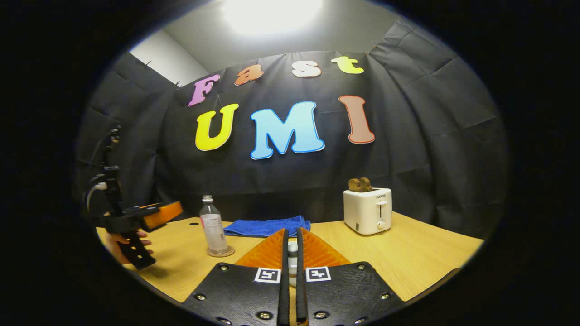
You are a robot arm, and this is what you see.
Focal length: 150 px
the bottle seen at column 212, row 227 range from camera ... 301 millimeters
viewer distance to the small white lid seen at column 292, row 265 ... 80 millimeters
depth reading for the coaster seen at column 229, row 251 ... 327 millimeters
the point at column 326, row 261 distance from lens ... 77 millimeters
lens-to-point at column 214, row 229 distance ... 303 millimeters
